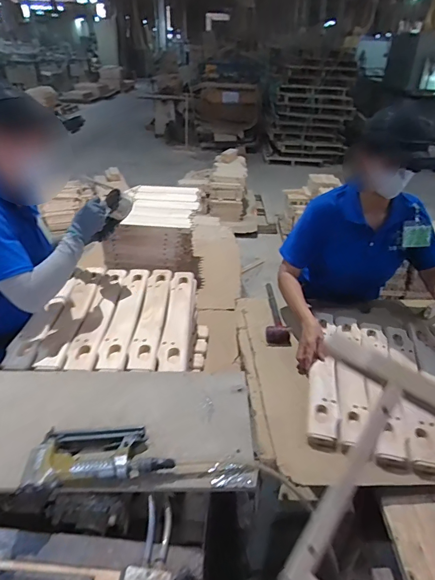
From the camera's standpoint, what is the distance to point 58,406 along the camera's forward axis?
2.685 feet

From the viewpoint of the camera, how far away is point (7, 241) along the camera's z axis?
3.077ft

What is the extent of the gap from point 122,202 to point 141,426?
700 mm

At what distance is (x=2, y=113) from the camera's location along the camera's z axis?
99.3cm

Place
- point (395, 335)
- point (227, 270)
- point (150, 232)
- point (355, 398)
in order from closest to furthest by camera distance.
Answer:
point (355, 398) → point (395, 335) → point (150, 232) → point (227, 270)

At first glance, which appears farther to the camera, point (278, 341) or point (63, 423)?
point (278, 341)

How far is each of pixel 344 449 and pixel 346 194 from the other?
78.1cm

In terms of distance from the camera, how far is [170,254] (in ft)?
5.046

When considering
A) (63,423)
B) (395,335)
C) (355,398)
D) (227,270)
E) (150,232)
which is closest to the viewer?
(63,423)

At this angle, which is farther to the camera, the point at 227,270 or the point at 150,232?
the point at 227,270

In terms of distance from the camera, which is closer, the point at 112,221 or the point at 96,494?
the point at 96,494

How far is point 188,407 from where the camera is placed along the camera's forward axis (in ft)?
2.738

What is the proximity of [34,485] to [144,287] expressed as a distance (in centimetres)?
73.6

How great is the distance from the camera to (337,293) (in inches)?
53.77

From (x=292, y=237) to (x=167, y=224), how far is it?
46.6 centimetres

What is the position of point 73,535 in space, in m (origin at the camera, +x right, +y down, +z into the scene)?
(-0.234, 0.400, 0.648)

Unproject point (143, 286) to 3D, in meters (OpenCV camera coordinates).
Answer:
(-0.243, -0.011, 1.304)

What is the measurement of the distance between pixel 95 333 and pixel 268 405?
488 mm

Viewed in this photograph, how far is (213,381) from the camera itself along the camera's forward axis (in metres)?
0.896

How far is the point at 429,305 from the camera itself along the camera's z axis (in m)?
1.349

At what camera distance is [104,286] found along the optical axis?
1285mm

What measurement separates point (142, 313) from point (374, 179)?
83.6 centimetres

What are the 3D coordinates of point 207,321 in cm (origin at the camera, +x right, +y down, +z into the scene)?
(-3.7, 11.9, 150.6)
